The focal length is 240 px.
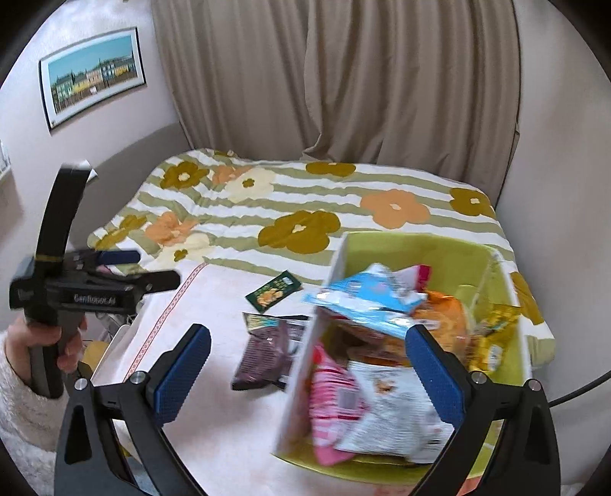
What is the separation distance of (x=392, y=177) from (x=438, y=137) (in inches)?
16.81

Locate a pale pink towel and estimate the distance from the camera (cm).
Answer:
(214, 305), 41.7 cm

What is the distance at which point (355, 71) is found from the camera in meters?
0.894

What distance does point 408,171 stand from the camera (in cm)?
105.8

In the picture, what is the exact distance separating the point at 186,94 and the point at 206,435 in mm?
1897

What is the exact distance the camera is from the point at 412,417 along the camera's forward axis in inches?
6.03

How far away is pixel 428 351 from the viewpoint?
0.086m

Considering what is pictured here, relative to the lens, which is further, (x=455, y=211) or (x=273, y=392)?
(x=455, y=211)

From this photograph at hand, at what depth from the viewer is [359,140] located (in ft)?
3.961

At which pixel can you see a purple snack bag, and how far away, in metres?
(267, 350), 0.278 metres

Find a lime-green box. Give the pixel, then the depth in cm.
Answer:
[454, 251], 31.0 cm

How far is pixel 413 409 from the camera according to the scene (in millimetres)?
158

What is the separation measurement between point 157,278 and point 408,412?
240mm

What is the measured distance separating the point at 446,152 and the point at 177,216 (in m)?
1.499

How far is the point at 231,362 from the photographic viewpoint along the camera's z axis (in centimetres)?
33.4

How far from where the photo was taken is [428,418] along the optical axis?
0.487 feet

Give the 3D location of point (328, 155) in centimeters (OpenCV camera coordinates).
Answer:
(13.7, -64.8, 132.8)

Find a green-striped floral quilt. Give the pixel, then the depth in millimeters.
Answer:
(305,213), 913 millimeters

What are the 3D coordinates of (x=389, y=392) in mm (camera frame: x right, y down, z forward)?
(78, 123, 184)

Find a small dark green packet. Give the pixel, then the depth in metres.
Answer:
(273, 292), 0.418 metres

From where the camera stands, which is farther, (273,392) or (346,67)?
(346,67)

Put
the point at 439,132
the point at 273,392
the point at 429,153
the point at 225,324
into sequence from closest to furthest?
1. the point at 273,392
2. the point at 225,324
3. the point at 439,132
4. the point at 429,153
